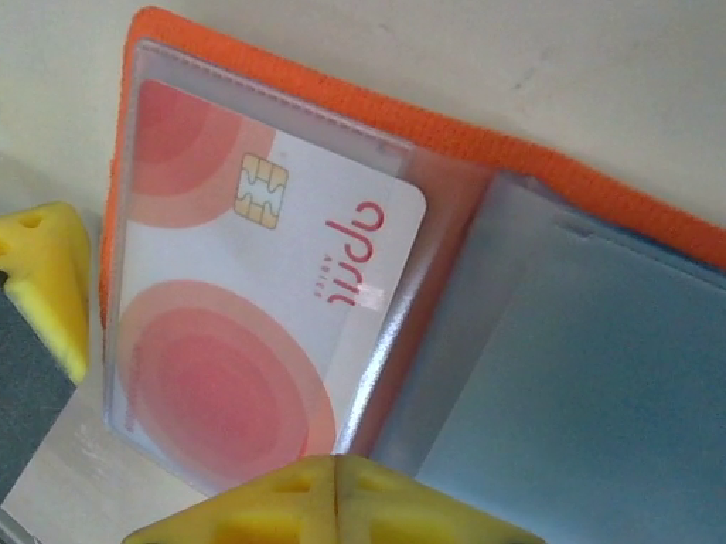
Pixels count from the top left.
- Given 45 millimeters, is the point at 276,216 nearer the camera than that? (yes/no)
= No.
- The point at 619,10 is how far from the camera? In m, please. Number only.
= 0.076
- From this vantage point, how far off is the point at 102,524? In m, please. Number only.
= 0.196
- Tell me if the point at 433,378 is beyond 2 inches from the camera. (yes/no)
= Yes.
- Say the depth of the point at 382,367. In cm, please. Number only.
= 9.7
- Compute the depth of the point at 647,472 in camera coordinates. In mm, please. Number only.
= 86
